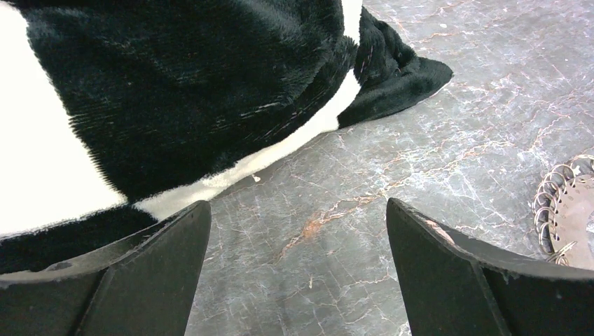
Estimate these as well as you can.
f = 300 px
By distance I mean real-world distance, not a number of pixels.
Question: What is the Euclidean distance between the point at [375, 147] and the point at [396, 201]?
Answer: 11.6 centimeters

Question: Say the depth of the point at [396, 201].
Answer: 14.1 centimeters

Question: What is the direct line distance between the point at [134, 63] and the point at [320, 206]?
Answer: 14.9 centimeters

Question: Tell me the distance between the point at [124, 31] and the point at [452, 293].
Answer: 13.5 centimeters

